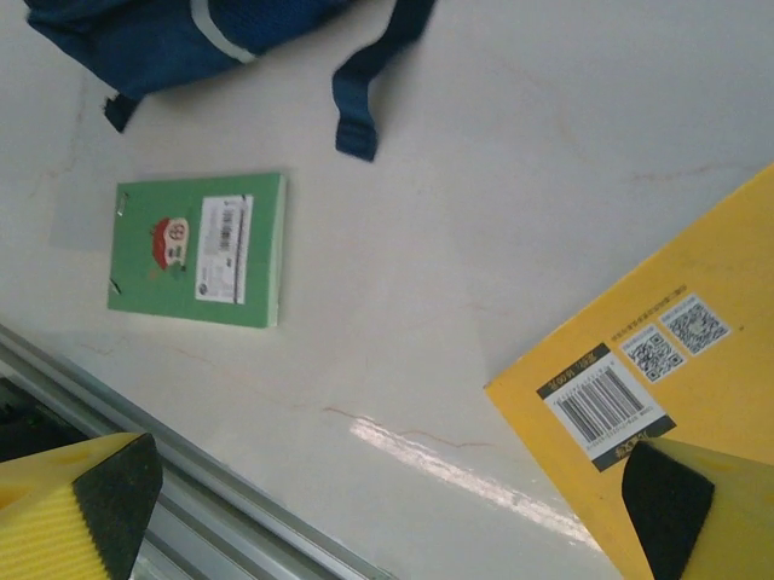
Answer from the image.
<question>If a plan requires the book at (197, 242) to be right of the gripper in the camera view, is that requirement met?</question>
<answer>no</answer>
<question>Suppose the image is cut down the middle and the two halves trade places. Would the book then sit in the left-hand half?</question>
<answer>no</answer>
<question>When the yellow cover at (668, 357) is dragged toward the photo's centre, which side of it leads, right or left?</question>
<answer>left</answer>
